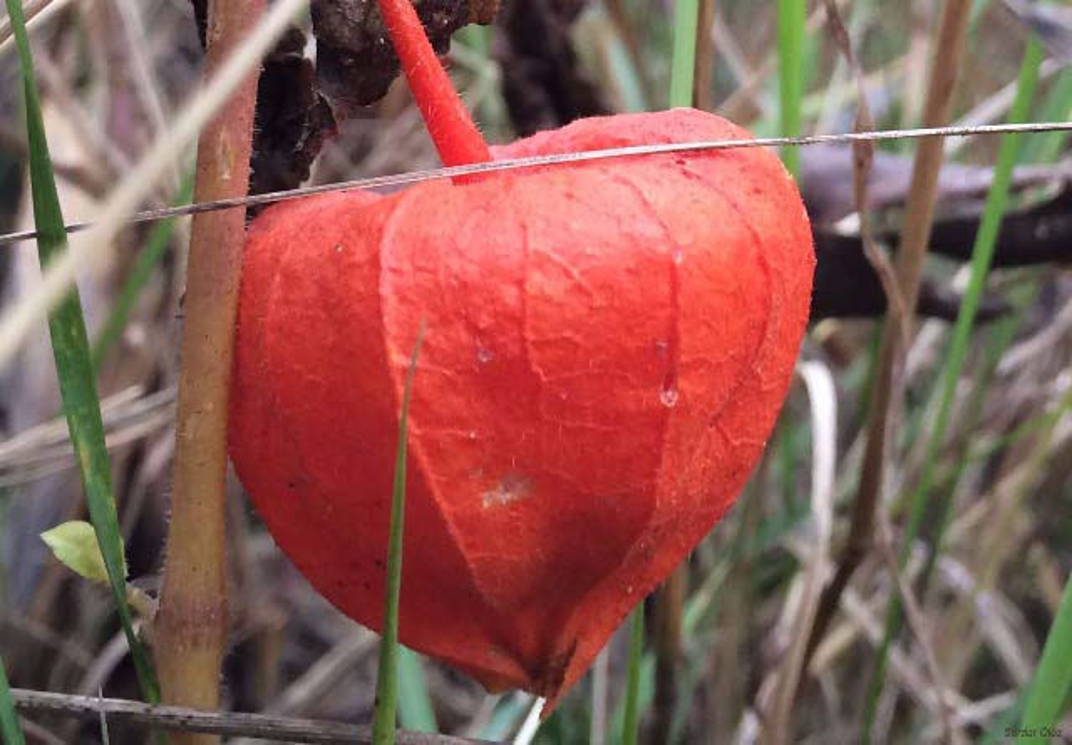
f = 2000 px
How far are the small green leaf at pixel (79, 549) and the green grass blade at pixel (958, 359) from each other?
Answer:
11.1 centimetres
The small green leaf at pixel (79, 549) nearer to the lens than the green grass blade at pixel (958, 359)? Return a boolean.
Answer:
true
Is it the spot at (633, 268) or the spot at (89, 188) that's farther from the camera?
Answer:
the spot at (89, 188)
Seen from the camera, which is farther off, the spot at (17, 586) or the spot at (566, 491)?
Answer:
the spot at (17, 586)
Guess how far the orange-red husk at pixel (523, 385) is from the lens.
Answer:
15.6 centimetres
